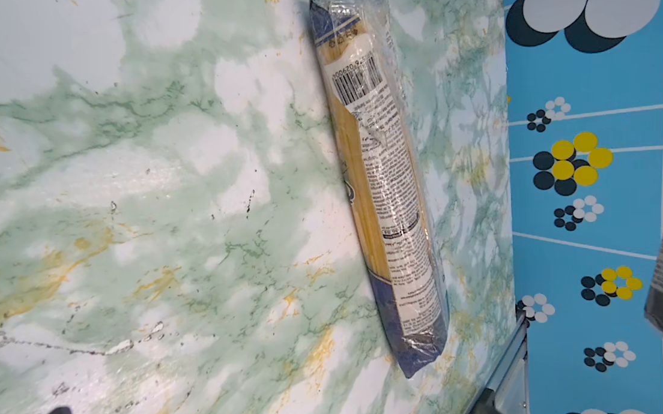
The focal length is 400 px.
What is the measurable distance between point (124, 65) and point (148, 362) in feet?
0.38

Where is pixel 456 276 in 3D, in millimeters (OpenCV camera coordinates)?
(132, 71, 473)

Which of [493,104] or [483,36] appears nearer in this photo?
[483,36]

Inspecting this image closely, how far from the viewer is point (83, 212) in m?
0.14

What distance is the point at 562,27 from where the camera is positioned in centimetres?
64.8

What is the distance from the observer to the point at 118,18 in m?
0.15

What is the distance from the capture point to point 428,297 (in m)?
0.32

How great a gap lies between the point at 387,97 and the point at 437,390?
300 mm

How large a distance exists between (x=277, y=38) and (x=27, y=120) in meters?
0.14

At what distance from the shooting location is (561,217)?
694 mm

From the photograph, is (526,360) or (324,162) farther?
(526,360)

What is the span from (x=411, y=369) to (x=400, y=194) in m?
0.15

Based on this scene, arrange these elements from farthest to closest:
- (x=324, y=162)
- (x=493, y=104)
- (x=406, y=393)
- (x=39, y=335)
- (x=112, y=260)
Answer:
(x=493, y=104)
(x=406, y=393)
(x=324, y=162)
(x=112, y=260)
(x=39, y=335)

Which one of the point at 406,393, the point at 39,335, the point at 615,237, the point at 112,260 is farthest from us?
the point at 615,237

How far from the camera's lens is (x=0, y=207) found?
116 millimetres

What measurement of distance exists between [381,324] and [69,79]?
0.887ft

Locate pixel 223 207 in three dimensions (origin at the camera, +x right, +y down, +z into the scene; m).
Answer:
(-0.054, 0.000, 0.195)

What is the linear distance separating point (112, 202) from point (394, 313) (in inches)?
8.85

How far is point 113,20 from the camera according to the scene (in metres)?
0.15

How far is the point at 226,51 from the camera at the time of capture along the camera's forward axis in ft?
0.64

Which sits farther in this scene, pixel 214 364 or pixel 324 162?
pixel 324 162

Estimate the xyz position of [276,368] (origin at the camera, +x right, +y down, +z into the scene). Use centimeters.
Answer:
(-3.2, 8.6, 23.0)

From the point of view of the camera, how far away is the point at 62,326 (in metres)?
0.13
